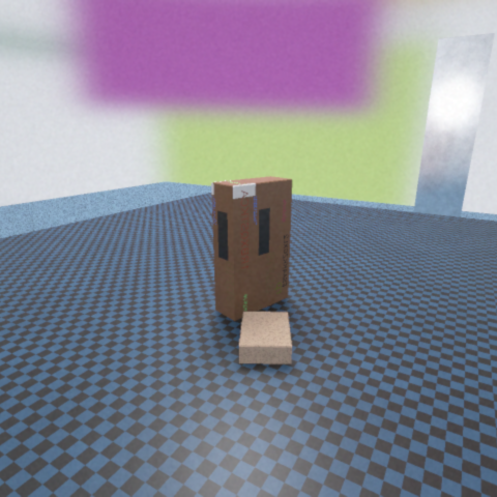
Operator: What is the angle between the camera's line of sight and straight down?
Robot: 72°
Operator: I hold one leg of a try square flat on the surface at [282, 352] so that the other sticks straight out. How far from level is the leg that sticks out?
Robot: 1°
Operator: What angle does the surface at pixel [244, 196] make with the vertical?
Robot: 0°
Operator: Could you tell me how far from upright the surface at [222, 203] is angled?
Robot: 0°
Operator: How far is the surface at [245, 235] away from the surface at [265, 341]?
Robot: 0.093 m
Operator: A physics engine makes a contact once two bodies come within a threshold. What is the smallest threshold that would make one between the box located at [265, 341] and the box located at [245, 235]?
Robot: 0.013 m
